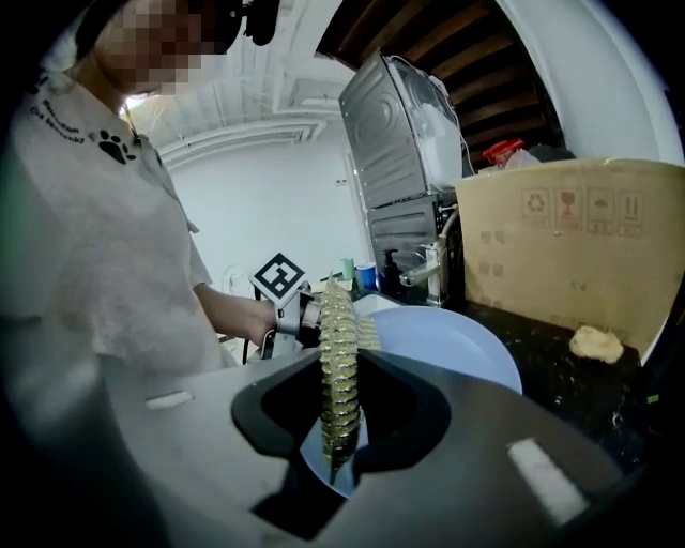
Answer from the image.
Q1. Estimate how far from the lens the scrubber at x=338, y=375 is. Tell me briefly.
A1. Looks like 8.2 cm.

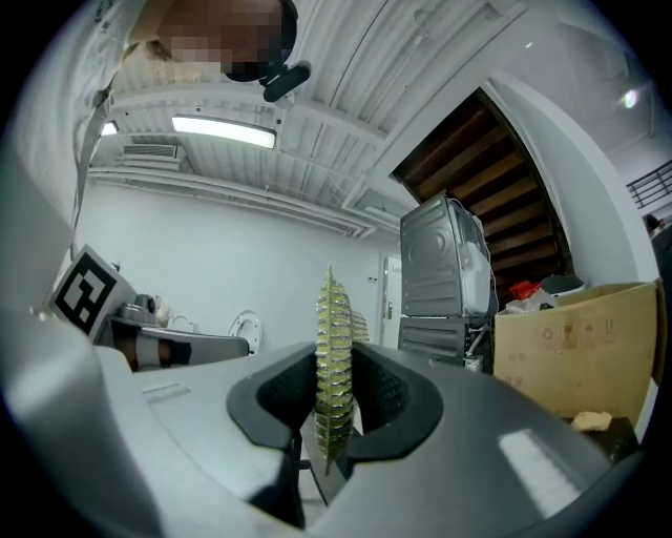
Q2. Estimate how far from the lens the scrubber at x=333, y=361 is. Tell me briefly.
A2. Looks like 8.1 cm.

